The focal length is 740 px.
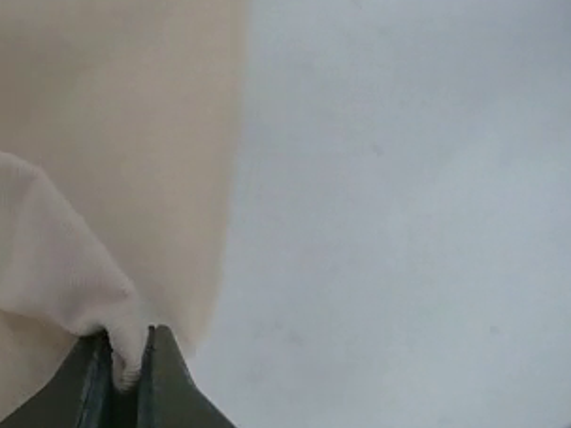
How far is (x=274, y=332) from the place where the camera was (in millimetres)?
365

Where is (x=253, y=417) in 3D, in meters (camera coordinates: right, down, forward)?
(-0.017, 0.104, 0.376)

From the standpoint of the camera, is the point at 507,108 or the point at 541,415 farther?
the point at 541,415

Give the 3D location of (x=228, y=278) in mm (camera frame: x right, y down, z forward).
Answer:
(-27, 30, 347)

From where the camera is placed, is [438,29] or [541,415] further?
[541,415]

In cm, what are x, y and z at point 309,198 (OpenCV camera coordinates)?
(1.0, -0.7, 35.1)

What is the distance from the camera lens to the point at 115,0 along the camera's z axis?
290mm

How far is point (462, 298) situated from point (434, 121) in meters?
0.10

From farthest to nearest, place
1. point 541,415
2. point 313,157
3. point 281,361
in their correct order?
point 541,415 → point 281,361 → point 313,157

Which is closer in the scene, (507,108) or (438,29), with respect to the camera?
(438,29)

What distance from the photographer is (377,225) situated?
36.9 centimetres

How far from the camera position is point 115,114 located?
30.2cm

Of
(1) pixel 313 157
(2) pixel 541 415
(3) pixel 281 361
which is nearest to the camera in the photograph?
(1) pixel 313 157

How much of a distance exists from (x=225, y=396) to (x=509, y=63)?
20.9 centimetres

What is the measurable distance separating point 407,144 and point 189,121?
10.8 cm

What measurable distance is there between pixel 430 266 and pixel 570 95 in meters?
0.11

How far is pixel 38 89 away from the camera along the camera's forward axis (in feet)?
0.94

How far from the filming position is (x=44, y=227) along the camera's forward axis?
203 millimetres

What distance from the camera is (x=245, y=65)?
1.050ft

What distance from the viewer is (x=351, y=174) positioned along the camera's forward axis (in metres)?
0.36

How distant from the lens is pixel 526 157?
39.1cm

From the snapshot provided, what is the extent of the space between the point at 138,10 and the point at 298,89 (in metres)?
0.08

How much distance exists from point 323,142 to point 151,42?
0.300 ft
